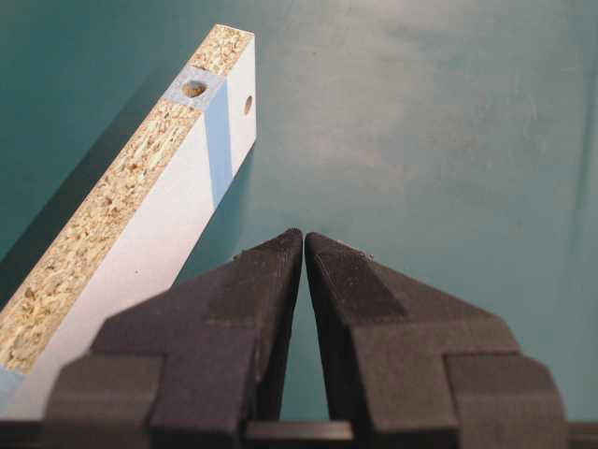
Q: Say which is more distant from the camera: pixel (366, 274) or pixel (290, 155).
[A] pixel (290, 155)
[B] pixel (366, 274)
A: [A] pixel (290, 155)
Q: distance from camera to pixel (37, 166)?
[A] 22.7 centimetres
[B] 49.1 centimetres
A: [A] 22.7 centimetres
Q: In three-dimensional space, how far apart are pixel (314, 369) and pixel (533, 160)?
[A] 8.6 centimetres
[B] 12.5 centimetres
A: [B] 12.5 centimetres
